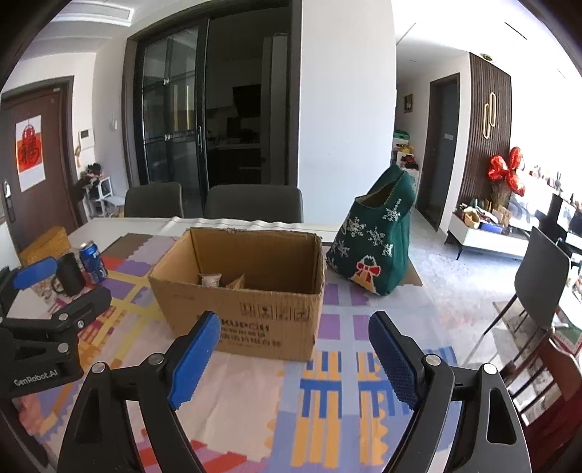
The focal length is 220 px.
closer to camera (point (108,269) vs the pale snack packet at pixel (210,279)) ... The pale snack packet at pixel (210,279).
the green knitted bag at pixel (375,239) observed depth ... 40.7 cm.
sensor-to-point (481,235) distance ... 167.4 cm.
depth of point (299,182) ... 142.4 cm.
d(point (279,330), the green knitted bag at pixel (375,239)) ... 25.0 cm.
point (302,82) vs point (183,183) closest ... Point (302,82).
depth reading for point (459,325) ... 119.3 cm.
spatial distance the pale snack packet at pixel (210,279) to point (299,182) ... 115.9 cm.
